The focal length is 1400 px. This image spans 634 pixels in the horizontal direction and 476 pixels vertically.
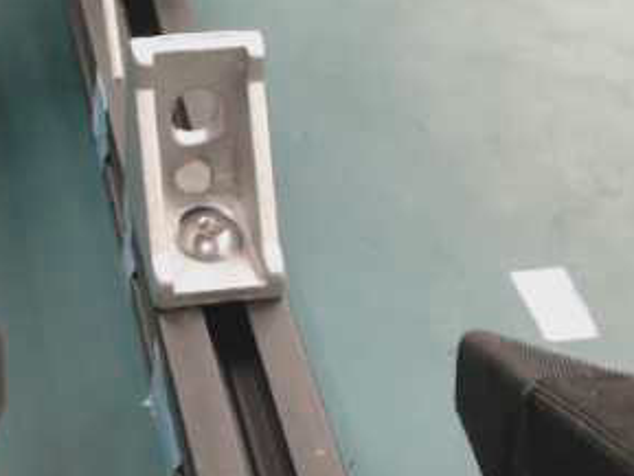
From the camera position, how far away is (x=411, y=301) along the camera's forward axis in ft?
0.84

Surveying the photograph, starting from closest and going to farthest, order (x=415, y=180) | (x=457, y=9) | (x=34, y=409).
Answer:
1. (x=34, y=409)
2. (x=415, y=180)
3. (x=457, y=9)

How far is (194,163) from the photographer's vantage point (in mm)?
205

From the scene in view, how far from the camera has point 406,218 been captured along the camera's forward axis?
0.27 meters

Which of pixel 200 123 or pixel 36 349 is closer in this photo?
pixel 200 123

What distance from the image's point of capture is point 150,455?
0.22m

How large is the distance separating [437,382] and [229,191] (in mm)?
58

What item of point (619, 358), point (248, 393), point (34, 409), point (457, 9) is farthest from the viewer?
point (457, 9)

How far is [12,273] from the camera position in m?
0.25

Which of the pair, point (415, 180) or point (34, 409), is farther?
point (415, 180)

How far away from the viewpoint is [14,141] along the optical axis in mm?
275

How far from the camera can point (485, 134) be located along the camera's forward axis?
0.29 metres

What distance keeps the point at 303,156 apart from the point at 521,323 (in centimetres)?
5.8

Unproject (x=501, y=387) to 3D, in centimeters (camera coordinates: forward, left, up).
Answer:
(15.1, -2.0, -1.6)

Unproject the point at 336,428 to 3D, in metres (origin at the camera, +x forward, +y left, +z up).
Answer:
(0.232, -0.003, -0.032)

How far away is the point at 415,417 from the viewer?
0.23m

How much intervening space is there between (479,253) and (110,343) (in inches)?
2.87

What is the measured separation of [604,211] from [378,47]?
65mm

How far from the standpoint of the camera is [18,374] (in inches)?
9.12

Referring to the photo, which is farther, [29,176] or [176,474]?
[29,176]

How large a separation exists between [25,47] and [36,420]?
0.338ft

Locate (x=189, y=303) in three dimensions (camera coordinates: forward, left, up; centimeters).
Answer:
(19.7, 1.8, -0.9)

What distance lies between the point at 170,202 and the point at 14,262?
0.195 ft
